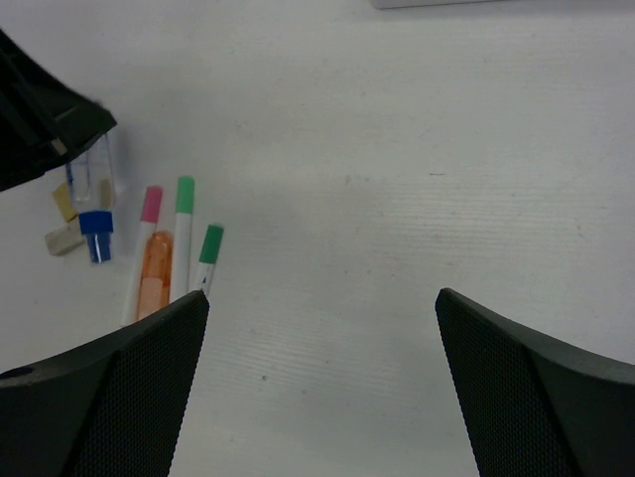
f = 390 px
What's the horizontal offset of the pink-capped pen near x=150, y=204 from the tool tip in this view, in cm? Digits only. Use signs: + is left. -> 14.6
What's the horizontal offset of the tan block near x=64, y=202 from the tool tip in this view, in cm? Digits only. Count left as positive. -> 22.6
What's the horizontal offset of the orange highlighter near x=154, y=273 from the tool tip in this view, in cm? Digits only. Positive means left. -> 13.5
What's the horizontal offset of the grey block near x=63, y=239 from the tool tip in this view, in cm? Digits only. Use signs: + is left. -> 22.7
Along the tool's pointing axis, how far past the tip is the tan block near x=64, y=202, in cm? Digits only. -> 16.2
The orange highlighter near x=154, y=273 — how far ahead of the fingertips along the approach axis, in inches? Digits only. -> 3.9
